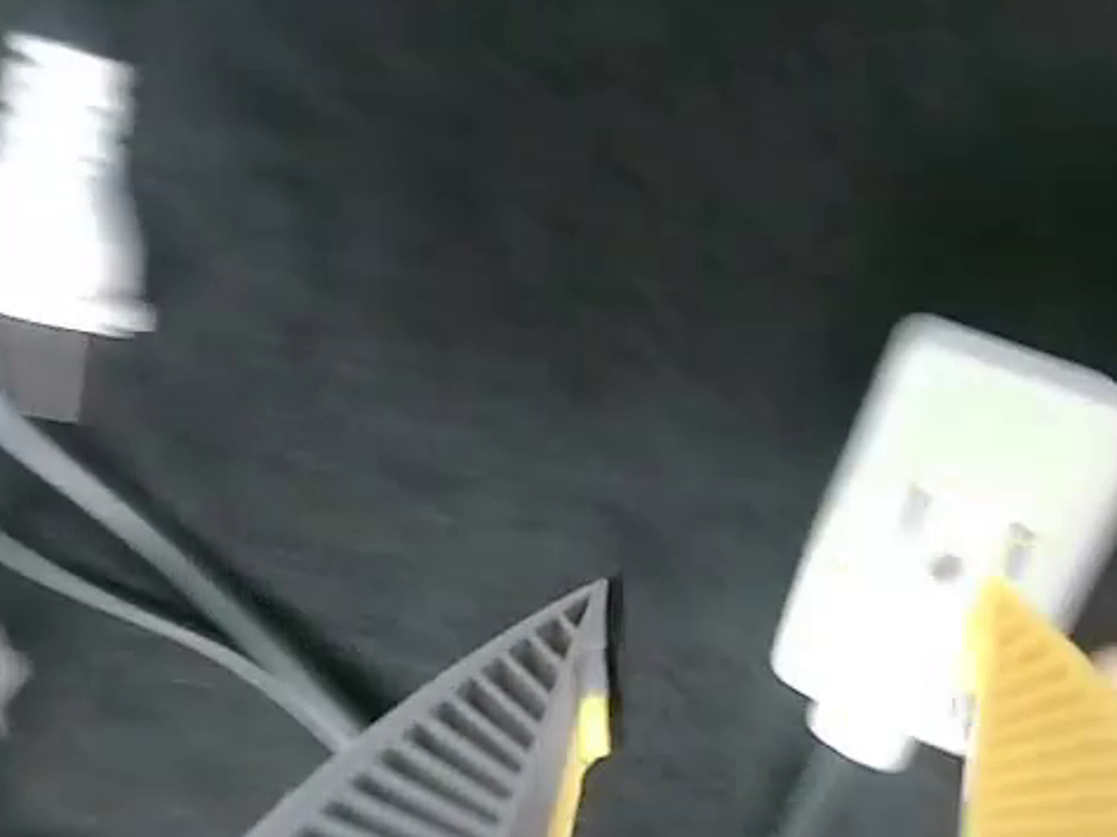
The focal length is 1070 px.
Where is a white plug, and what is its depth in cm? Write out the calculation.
Pixel: (50, 203)
Edges: (50, 41), (50, 325)
Span in pixels = 325 - 41 = 284 px
Physical span: about 4.0 cm
Depth = focal length * physical span / span in pixels = 1070 * 4.0 / 284 = 15.1 cm
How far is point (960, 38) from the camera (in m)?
0.13
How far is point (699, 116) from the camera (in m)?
0.13
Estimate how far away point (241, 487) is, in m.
0.16
